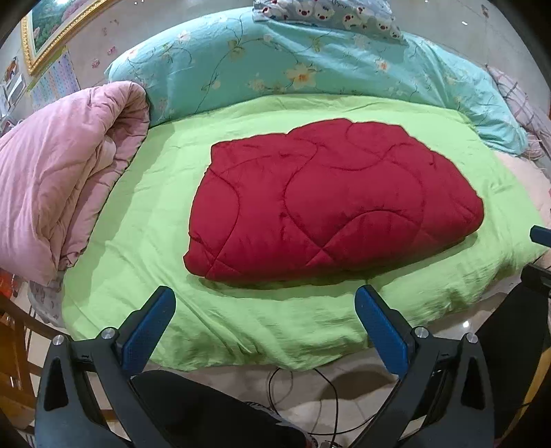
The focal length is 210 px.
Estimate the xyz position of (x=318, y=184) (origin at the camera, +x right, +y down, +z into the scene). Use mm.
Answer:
(68, -53, 266)

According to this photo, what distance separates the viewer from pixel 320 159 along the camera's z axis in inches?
11.88

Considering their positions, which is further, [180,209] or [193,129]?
[193,129]

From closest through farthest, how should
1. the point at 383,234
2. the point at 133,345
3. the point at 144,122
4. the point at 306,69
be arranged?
1. the point at 133,345
2. the point at 383,234
3. the point at 306,69
4. the point at 144,122

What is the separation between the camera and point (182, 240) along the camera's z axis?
0.355m

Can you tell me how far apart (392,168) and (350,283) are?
0.181 m

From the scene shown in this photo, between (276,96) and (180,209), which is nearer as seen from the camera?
(180,209)

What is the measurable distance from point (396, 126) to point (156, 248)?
0.570 meters

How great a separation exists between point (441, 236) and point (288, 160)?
257 mm

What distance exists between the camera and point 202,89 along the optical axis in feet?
1.912

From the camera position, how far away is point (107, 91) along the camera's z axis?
416mm

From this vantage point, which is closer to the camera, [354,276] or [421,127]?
[354,276]

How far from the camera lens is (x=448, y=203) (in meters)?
0.227

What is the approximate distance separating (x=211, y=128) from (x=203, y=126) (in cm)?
3.7

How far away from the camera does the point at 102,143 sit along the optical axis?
434 mm

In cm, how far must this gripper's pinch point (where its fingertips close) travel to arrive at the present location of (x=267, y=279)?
13.3

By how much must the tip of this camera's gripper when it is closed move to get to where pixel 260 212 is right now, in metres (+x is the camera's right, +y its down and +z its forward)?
(-0.006, -0.051, 0.128)

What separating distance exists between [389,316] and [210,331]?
0.253 meters

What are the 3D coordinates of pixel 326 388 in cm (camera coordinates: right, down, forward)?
(16.8, 44.9, 44.5)

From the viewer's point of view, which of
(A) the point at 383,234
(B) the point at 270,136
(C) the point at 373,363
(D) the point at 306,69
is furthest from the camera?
(D) the point at 306,69

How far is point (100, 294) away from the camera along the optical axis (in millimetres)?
293

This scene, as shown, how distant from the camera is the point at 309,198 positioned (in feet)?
0.845

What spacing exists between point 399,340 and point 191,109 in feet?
2.594

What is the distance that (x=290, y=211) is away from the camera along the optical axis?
0.256m

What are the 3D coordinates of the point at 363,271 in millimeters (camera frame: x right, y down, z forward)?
(142, 67, 281)

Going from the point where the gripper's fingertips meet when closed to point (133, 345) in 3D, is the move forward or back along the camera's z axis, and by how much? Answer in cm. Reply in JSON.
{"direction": "back", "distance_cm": 6.8}

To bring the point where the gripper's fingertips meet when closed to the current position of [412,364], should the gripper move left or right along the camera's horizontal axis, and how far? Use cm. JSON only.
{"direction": "right", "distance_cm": 5.0}
